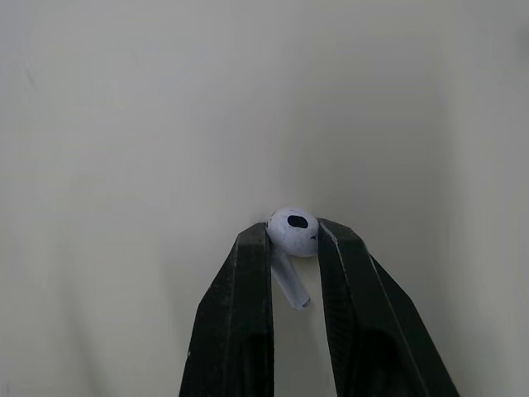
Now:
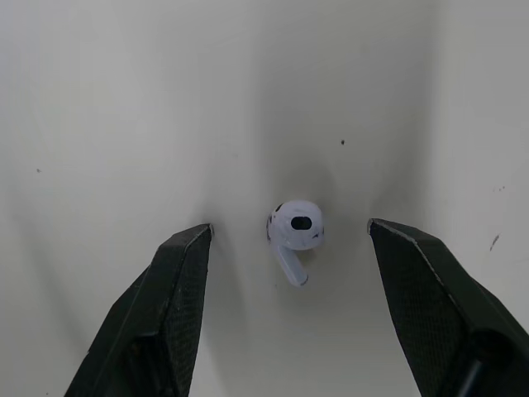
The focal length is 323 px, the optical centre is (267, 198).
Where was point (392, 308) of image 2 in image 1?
on the gripper
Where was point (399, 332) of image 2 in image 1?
on the gripper
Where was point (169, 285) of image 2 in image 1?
on the gripper
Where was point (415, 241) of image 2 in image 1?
on the gripper
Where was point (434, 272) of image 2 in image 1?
on the gripper
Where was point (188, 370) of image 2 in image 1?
on the gripper
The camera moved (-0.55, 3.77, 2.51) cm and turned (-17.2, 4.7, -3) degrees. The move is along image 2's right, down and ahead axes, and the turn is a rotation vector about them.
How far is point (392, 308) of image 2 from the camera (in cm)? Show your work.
Match in image 1: it moves with the camera, so can't triangulate
Estimated depth ≈ 8.7 cm
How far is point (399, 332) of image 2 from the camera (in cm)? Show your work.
Match in image 1: it moves with the camera, so can't triangulate
Estimated depth ≈ 8.3 cm
